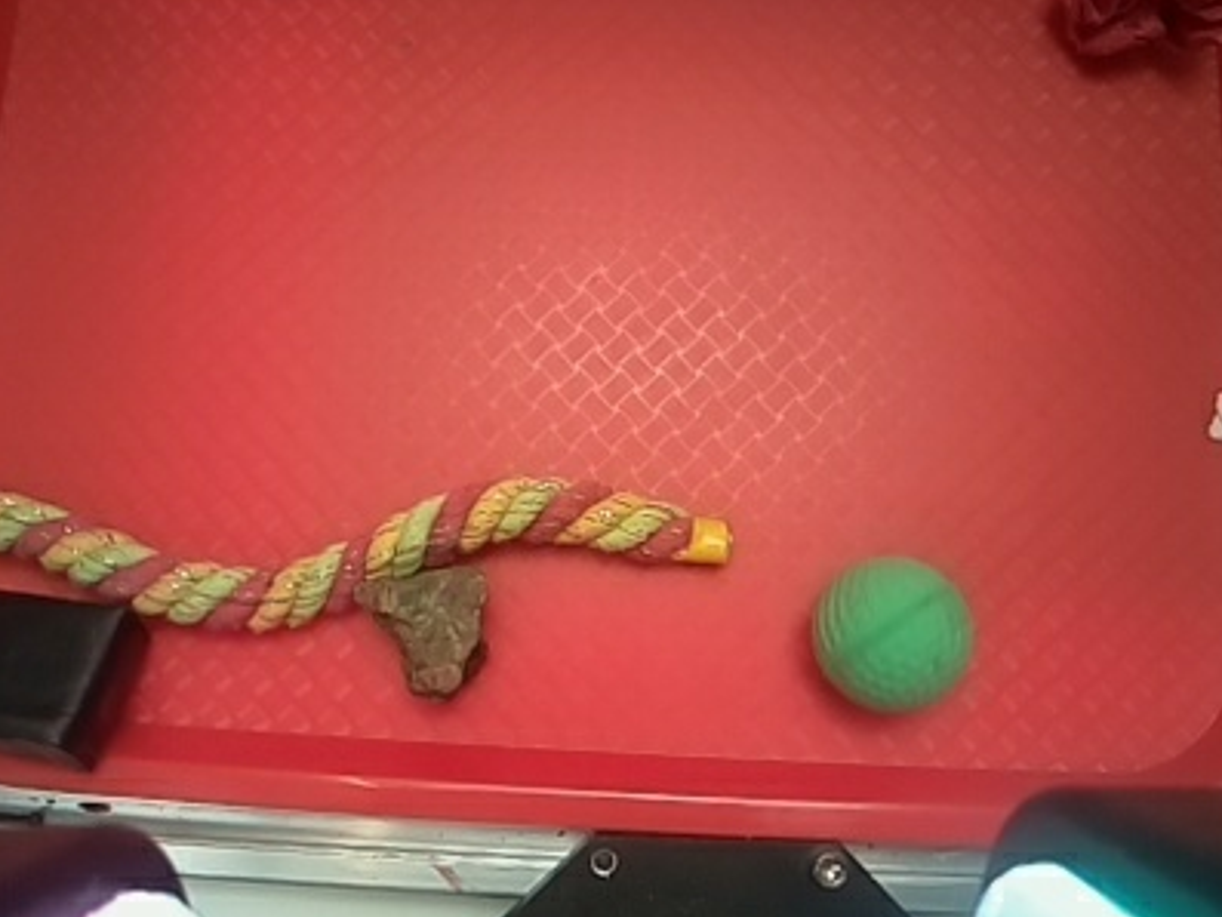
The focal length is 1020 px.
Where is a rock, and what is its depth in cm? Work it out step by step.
Position in the image: (432, 635)
Edge pixels: (423, 573), (423, 696)
Size in pixels = 696 - 573 = 123 px
True size ≈ 3.3 cm
Depth = focal length * true size / size in pixels = 1020 * 3.3 / 123 = 27.4 cm
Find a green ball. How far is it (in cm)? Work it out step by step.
Position in the image: (894, 635)
Edge pixels: (814, 635), (971, 635)
Size in pixels = 971 - 814 = 157 px
True size ≈ 4.0 cm
Depth = focal length * true size / size in pixels = 1020 * 4.0 / 157 = 26.0 cm
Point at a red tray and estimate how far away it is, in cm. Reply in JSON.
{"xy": [552, 232], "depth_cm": 30.1}
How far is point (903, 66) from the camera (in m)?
0.300
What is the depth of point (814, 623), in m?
0.274
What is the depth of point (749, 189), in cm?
29.9
